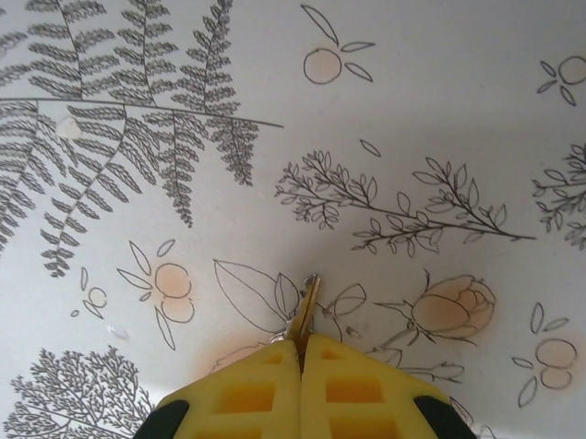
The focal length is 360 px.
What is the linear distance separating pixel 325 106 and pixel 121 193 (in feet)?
0.19

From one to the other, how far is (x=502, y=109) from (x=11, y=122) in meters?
0.12

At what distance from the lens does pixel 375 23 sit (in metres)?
0.08

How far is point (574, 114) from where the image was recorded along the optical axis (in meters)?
0.07

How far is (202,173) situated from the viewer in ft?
0.30

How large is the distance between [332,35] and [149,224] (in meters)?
0.07

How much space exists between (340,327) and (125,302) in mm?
61

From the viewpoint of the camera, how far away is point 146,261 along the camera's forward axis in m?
0.10

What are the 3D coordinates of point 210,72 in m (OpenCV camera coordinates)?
(-0.020, -0.035, 0.085)

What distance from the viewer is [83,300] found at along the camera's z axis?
4.08 inches

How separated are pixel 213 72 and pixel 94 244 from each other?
5.7 centimetres

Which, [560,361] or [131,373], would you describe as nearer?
[560,361]

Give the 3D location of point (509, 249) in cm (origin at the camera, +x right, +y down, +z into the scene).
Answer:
(5.0, 0.7, 8.2)

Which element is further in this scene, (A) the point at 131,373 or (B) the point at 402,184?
(A) the point at 131,373

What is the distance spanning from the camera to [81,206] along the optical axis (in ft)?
0.32

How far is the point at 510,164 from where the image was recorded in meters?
0.08

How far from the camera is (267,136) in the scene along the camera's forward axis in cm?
8.6

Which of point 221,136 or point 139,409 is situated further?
point 139,409

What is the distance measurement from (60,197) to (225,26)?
6.4cm

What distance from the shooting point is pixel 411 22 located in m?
0.08

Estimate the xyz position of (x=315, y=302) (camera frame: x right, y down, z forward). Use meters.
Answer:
(0.006, 0.021, 0.092)
